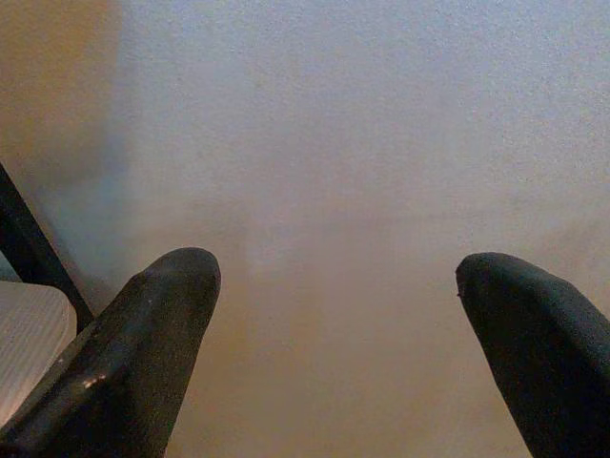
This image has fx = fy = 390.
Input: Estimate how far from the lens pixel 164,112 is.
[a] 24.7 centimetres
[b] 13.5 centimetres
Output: [a] 24.7 centimetres
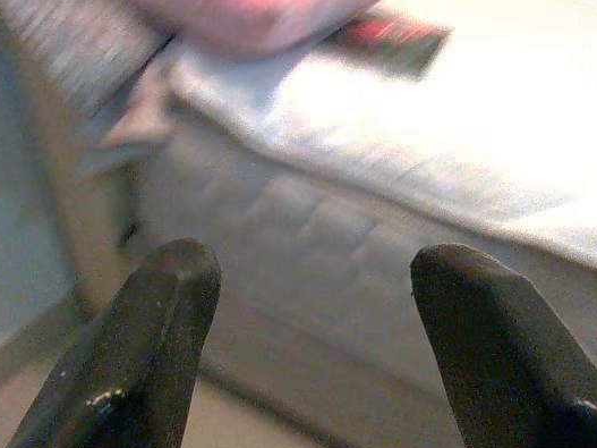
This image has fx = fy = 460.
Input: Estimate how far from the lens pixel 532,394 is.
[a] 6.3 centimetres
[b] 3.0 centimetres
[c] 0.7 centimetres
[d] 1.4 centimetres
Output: [a] 6.3 centimetres
